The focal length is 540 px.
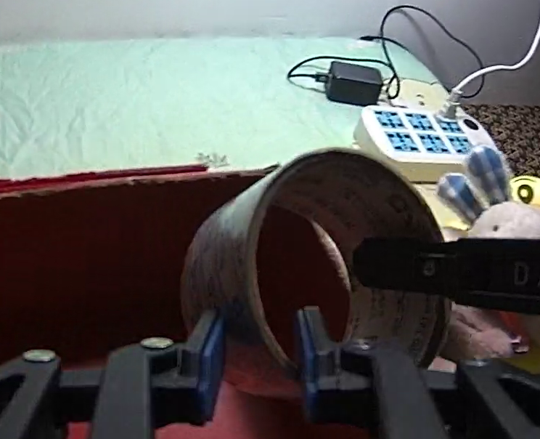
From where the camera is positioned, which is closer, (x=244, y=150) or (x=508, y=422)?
(x=508, y=422)

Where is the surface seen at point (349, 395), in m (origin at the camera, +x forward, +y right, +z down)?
(0.099, 0.015, 0.034)

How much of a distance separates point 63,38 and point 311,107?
0.328 meters

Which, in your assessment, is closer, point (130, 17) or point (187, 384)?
point (187, 384)

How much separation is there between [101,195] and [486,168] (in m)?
0.293

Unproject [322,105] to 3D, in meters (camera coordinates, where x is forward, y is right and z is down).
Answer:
(0.657, 0.065, -0.141)

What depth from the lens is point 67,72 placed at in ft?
1.926

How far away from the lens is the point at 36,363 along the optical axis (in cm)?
9.2

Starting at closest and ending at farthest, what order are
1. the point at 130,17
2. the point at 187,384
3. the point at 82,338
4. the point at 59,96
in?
the point at 187,384, the point at 82,338, the point at 59,96, the point at 130,17

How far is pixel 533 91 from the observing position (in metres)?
0.950

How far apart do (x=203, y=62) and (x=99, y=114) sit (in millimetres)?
166

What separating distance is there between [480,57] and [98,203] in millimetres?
758

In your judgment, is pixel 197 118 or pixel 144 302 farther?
pixel 197 118

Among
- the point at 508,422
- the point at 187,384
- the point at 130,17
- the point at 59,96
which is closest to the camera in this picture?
the point at 508,422

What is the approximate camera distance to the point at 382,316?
20.1 centimetres

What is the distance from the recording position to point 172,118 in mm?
578

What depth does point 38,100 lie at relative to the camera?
54.3cm

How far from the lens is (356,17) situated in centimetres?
73.4

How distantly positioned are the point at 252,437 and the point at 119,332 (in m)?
0.123

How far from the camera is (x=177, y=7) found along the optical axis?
0.647 meters

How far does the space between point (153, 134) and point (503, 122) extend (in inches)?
27.00

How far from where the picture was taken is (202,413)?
0.102m

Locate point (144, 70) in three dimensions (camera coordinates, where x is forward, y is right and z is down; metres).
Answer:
(0.619, -0.150, -0.176)
